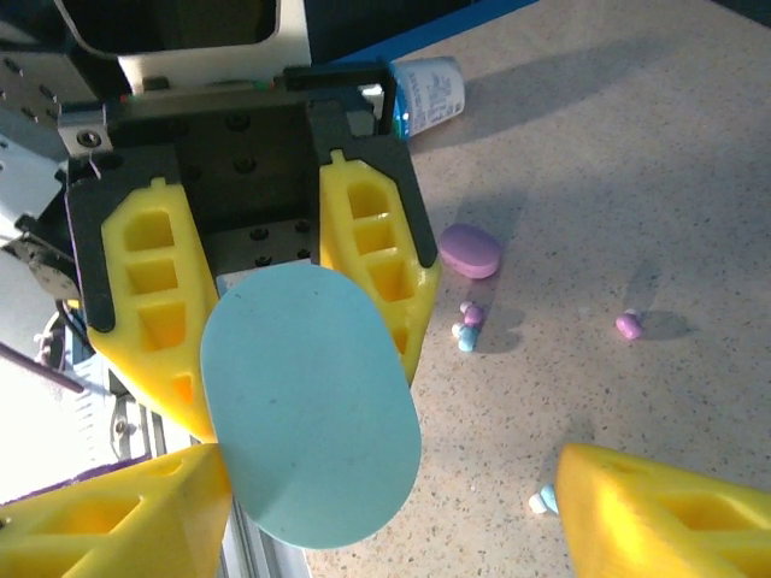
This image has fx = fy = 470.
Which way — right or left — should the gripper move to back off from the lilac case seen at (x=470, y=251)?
left
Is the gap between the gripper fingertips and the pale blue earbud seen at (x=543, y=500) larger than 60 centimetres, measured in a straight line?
no
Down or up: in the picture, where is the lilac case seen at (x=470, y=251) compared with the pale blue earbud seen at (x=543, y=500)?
up
